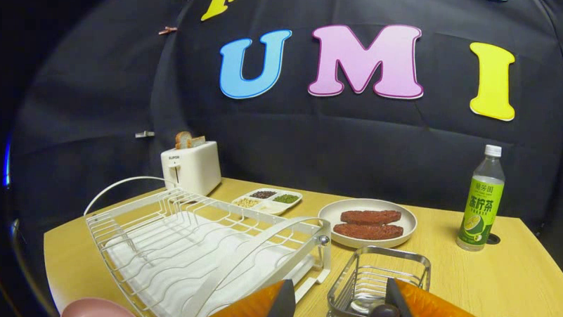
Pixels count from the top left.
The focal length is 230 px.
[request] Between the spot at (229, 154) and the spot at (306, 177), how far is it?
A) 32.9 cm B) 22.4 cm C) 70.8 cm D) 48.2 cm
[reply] A)
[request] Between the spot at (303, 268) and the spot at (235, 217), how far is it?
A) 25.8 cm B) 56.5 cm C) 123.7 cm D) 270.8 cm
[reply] A)
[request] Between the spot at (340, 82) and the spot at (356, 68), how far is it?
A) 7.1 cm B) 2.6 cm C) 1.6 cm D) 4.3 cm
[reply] A)
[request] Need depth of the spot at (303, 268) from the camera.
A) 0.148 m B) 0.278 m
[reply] B)
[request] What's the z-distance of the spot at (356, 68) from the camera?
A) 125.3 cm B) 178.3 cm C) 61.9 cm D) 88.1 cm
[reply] C)
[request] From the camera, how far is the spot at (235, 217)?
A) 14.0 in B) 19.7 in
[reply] B)
